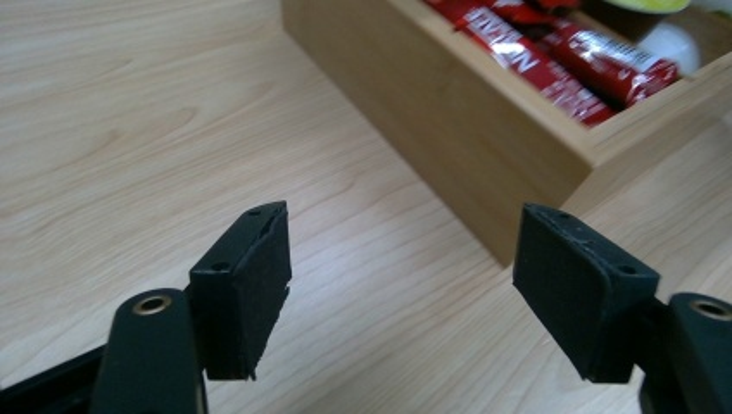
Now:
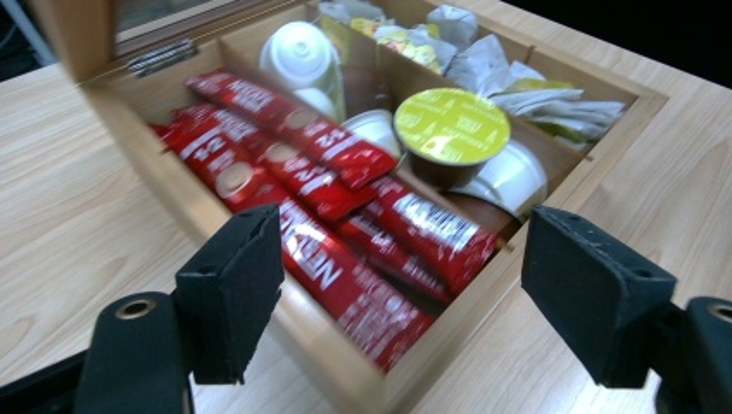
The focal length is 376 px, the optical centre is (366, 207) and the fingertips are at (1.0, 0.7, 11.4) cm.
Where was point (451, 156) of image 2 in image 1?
[636, 2]
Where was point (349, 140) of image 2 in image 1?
out of view
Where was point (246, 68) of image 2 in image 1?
out of view
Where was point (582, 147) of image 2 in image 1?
out of view
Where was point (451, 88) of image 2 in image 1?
out of view
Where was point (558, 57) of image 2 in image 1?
out of view
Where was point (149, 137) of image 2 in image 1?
out of view
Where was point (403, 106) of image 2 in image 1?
out of view
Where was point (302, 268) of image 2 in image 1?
[501, 55]
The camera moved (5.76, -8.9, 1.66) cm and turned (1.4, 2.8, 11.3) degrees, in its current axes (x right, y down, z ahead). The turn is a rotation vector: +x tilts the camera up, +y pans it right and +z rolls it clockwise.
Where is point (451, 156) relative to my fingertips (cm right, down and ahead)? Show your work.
In image 1: (636, 2)
Lens distortion: small
Corrected for the turn = (636, 2) rotated by (-1.4, -2.8, -11.3) degrees = (564, -25)
Shift in y = -25 - 156 = -181 px
Pixels from centre = -25 - 207 = -232 px
Depth = (focal length × move down - pixels from centre × move ahead) / shift = (376 × (-8.9) - (-232) × 1.66) / (-181) = (-3346.4 - (-385.12)) / (-181) = -2961.28 / (-181) = 16.4 cm
Right of the camera = (x - centre x) × depth / focal length = (451 - 366) × 16.4 / 376 = 3.7 cm
Down from the camera = (y - centre y) × depth / focal length = (156 - 207) × 16.4 / 376 = -2.2 cm
Offset = (right, down, depth) - fingertips = (3.7, -2.2, 16.4) - (1.0, 0.7, 11.4) = (2.7, -2.9, 5.0) cm
Would the fingertips close on that exact spot? no
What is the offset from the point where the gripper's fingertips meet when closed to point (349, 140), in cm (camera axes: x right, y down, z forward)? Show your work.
In image 1: out of view, so can't triangulate
Depth ≈ 16.7 cm
Right of the camera = (x - centre x) × depth / focal length = (349 - 366) × 16.7 / 376 = -0.8 cm
Down from the camera = (y - centre y) × depth / focal length = (140 - 207) × 16.7 / 376 = -3.0 cm
Offset = (right, down, depth) - fingertips = (-0.8, -3.0, 16.7) - (1.0, 0.7, 11.4) = (-1.8, -3.7, 5.3) cm
Would the fingertips close on that exact spot? no
